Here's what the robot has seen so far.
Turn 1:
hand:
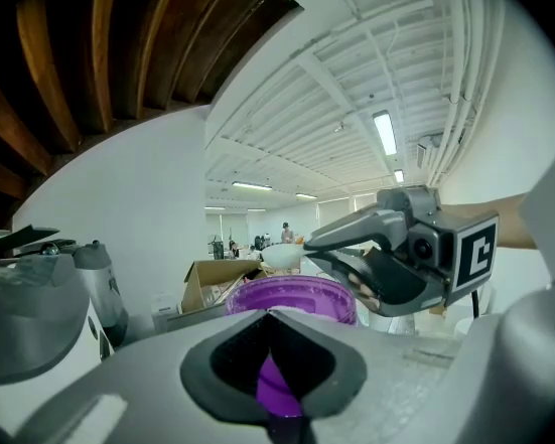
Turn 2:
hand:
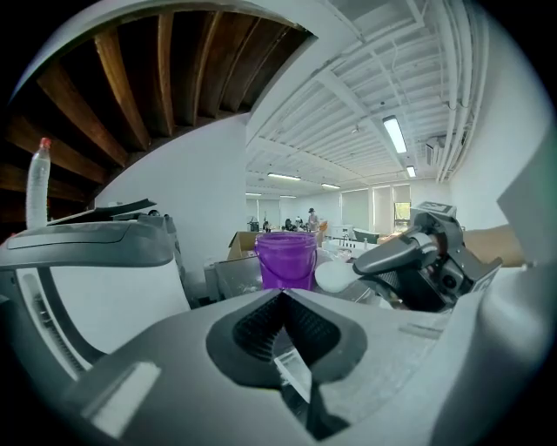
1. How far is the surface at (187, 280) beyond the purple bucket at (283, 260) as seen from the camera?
approximately 3.2 feet
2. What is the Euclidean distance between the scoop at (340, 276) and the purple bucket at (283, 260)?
approximately 0.5 feet
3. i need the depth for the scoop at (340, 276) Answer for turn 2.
approximately 0.5 feet
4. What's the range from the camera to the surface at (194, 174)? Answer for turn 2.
approximately 4.0 feet
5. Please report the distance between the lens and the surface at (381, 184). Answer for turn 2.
approximately 13.3 feet
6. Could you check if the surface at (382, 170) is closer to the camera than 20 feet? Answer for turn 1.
yes
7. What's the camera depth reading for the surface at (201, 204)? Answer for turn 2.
approximately 4.2 feet
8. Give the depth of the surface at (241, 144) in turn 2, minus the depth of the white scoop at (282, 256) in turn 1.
4.4 feet
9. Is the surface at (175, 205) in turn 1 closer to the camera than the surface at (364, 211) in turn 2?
yes
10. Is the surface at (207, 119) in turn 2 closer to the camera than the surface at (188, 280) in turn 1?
no
